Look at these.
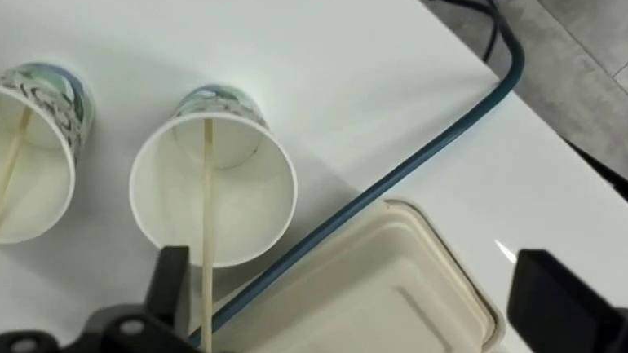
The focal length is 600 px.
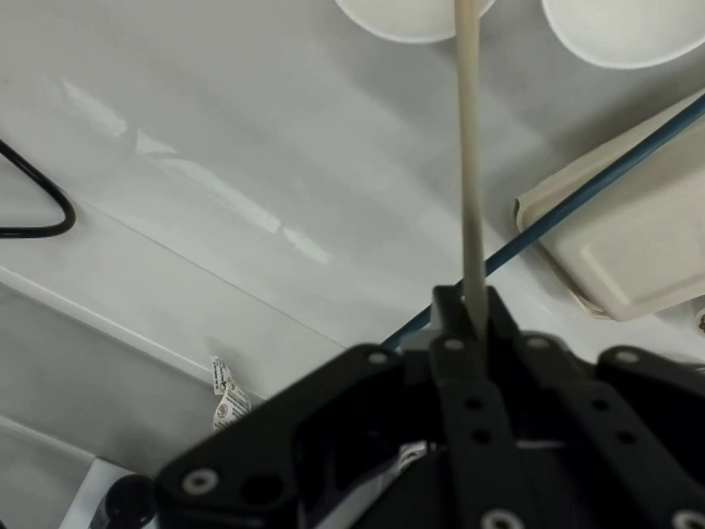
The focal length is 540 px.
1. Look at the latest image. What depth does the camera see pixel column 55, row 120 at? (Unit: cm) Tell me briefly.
Roughly 46.5 cm.
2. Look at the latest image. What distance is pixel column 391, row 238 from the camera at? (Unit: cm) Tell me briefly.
Approximately 48.7 cm.
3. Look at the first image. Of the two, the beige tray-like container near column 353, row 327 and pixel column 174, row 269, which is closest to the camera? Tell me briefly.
Pixel column 174, row 269 is nearer the lens.
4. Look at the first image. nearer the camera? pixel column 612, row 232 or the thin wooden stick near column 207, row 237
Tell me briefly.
The thin wooden stick near column 207, row 237 is closest.
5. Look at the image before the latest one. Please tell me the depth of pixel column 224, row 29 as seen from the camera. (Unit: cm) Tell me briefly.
38.4 cm from the camera.
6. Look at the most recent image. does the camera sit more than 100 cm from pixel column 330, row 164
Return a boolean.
False
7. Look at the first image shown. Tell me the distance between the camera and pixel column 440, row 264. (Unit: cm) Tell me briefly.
Close to 40.7 cm.
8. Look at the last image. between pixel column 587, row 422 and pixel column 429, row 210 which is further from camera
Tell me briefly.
Pixel column 429, row 210 is farther.
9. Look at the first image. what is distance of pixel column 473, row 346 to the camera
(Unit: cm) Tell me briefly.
It's roughly 41.6 cm from the lens.
